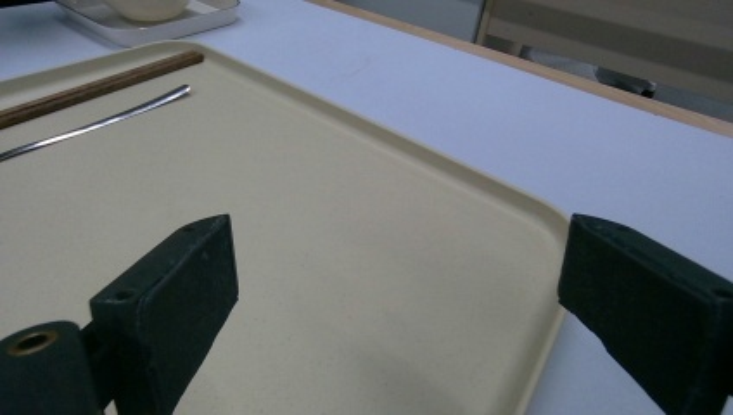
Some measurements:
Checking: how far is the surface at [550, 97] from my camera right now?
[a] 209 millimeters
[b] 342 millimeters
[b] 342 millimeters
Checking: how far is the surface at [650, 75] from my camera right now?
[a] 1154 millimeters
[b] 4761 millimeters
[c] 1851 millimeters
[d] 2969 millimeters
[a] 1154 millimeters
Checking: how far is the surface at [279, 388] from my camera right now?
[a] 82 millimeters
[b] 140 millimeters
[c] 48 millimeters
[b] 140 millimeters
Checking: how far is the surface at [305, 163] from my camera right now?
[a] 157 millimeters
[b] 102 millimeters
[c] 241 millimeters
[c] 241 millimeters
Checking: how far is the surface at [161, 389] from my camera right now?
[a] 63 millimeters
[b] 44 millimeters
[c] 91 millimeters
[a] 63 millimeters
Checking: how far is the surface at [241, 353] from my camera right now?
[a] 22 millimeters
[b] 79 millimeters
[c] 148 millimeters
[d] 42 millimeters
[c] 148 millimeters
